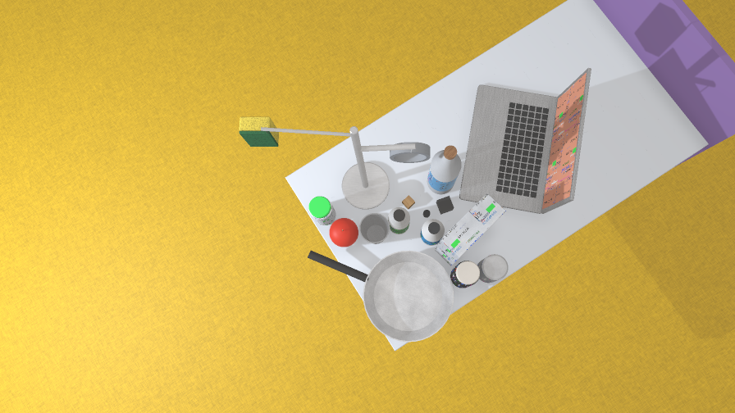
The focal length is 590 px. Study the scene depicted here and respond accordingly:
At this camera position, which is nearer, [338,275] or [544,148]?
[544,148]

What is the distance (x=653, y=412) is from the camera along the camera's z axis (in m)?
2.110

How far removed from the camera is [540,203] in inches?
64.12

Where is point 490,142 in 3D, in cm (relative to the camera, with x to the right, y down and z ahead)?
(34.5, -17.9, 166.7)

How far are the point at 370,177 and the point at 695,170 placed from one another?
138.6cm

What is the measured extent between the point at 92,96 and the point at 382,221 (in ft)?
5.018

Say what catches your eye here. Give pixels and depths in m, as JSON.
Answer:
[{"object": "can", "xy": [492, 268], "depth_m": 1.493}, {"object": "pan", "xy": [403, 293], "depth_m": 1.607}, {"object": "bottle", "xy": [399, 220], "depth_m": 1.499}]

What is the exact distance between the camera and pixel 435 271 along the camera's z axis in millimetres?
1604

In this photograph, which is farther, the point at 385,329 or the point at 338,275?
the point at 338,275

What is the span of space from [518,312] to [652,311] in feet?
1.606

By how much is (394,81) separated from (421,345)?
3.419ft

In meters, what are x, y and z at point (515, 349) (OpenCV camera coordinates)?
(0.543, 0.525, 2.172)

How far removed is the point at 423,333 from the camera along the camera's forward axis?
1.564 metres

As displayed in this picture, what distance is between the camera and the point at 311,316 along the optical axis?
2.227m

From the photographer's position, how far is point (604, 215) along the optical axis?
224.9 centimetres

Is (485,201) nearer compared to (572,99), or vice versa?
(485,201)

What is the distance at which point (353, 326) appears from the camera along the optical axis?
221.3 cm

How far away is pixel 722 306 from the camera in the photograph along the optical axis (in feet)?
7.111
